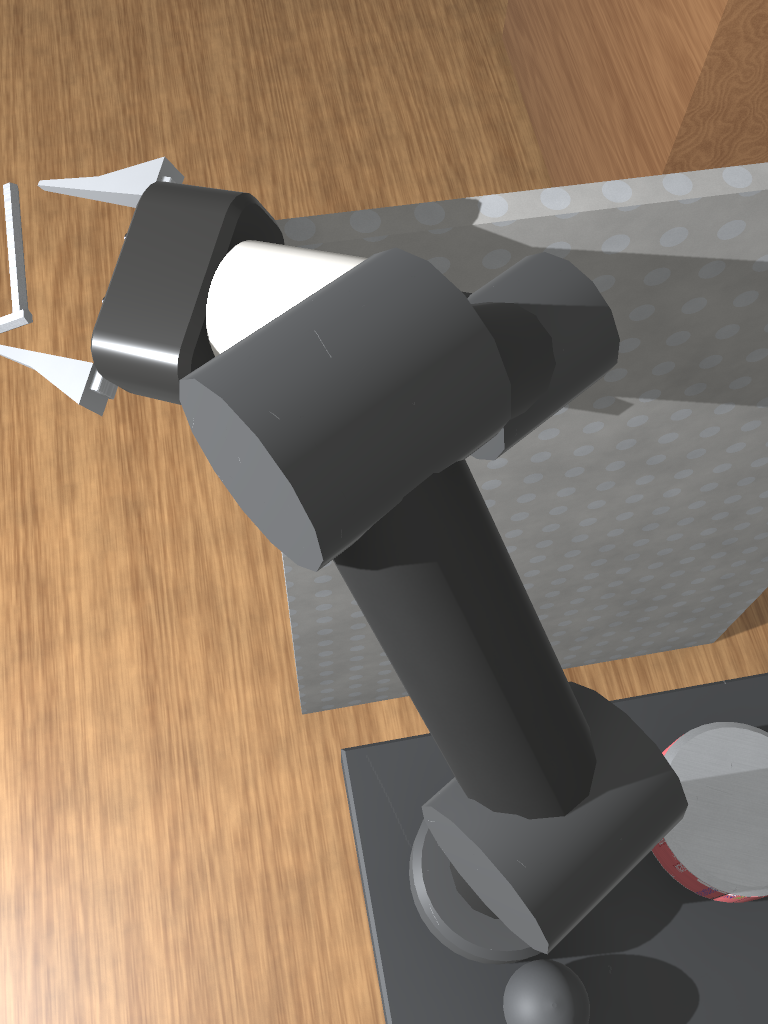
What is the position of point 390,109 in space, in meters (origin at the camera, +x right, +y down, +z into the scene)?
(0.012, -0.738, 1.888)

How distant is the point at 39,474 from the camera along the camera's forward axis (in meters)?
1.524

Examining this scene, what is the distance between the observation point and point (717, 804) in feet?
1.664

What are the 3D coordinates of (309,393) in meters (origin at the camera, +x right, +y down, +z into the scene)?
(-0.019, -0.030, 0.260)

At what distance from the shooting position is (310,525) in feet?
0.866

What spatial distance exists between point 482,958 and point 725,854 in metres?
0.128

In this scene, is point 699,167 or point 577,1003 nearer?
point 577,1003

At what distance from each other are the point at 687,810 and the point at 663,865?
0.036 metres

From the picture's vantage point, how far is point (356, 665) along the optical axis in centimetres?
123.3

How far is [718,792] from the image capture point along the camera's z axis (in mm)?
510

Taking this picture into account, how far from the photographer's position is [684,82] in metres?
1.266

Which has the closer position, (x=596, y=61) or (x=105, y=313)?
(x=105, y=313)

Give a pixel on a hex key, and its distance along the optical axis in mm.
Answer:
(15,262), 556 mm

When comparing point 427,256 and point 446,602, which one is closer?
point 446,602

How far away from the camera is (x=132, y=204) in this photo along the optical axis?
1.800 feet

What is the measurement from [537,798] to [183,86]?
6.022ft

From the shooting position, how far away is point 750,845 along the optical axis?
49.9 cm

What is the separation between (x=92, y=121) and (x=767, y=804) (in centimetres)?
173.5
